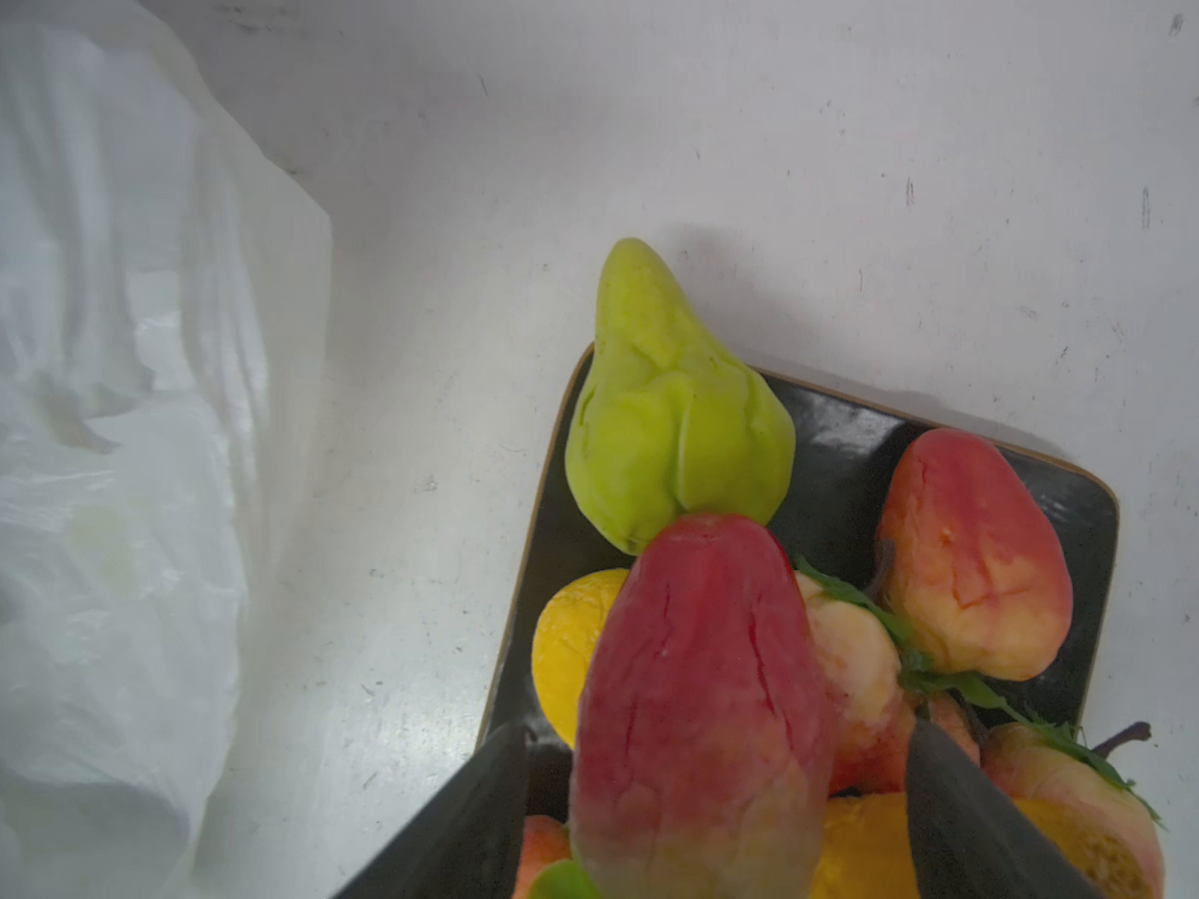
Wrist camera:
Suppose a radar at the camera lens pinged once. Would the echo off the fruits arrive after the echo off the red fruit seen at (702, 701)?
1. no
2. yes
2. yes
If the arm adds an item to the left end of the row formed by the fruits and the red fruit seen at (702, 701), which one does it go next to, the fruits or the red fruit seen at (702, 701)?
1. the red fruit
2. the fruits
1. the red fruit
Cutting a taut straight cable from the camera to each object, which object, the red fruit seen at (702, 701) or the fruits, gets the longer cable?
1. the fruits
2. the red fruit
1. the fruits
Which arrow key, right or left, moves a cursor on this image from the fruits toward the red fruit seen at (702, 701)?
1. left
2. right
1. left
